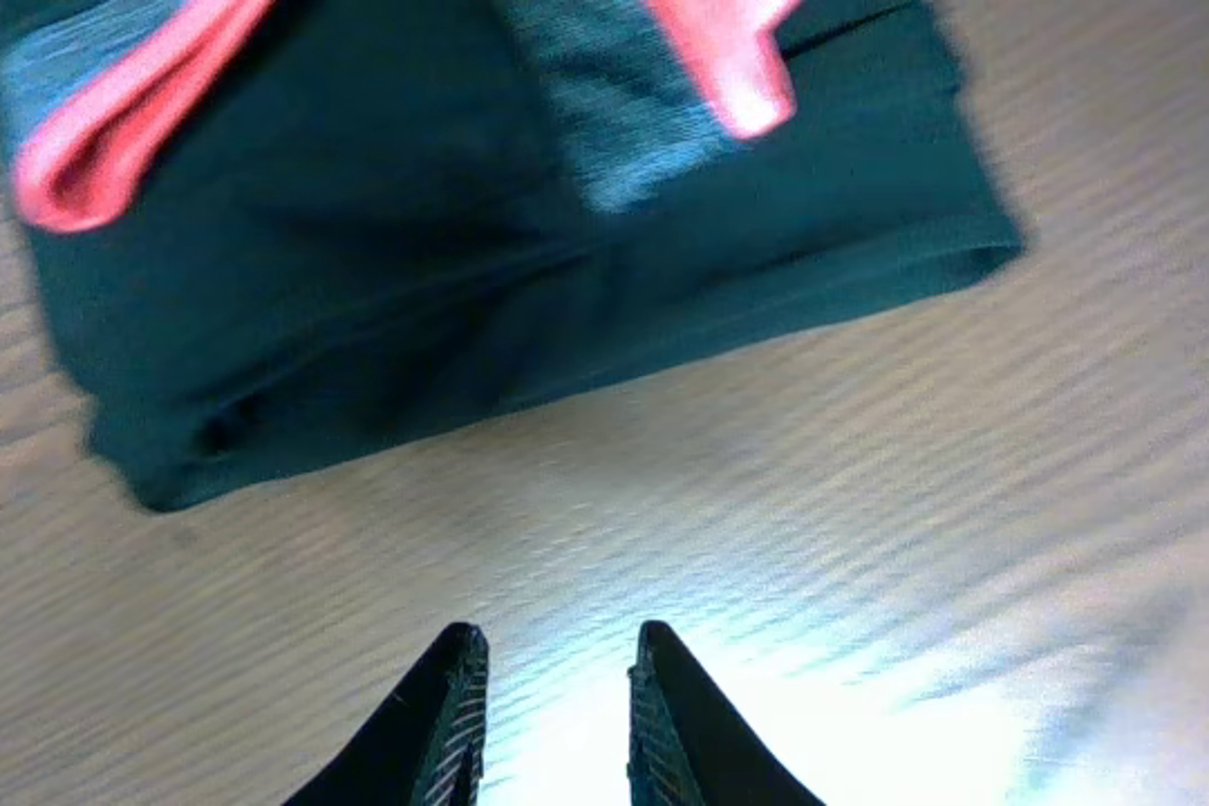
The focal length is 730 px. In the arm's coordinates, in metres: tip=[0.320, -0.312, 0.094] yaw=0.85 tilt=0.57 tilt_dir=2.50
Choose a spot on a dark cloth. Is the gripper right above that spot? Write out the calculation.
Dark cloth: at (363, 283)
Going straight down, the gripper lands at: (561, 572)
Gap right in the image ≈ -0.047 m
Gap up in the image ≈ 0.070 m
Image right, in the arm's axes = (cos(yaw), sin(yaw)) = (cos(0.85), sin(0.85)) = (0.660, 0.751)
Image up, in the arm's axes = (-sin(yaw), cos(yaw)) = (-0.751, 0.660)
Move = gap right · image right + gap up · image up = -0.047 · (0.660, 0.751) + 0.070 · (-0.751, 0.660) = (-0.084, 0.011) m
New position = tip + move = (0.320, -0.312) + (-0.084, 0.011) = (0.236, -0.301) m
Length of the move = √((-0.084)² + 0.011²) = 0.085 m
Lined up (within 0.02 m)? 0.085 ≥ 0.02, so no
